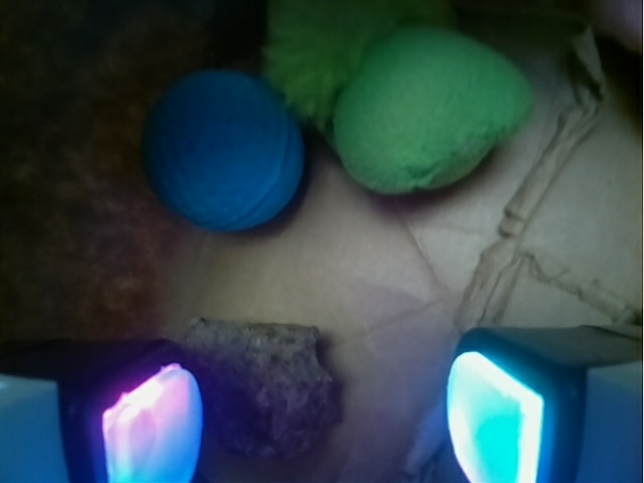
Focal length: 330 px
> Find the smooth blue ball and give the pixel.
(223, 148)
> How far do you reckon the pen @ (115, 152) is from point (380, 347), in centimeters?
This image doesn't seem to have a pen in it.
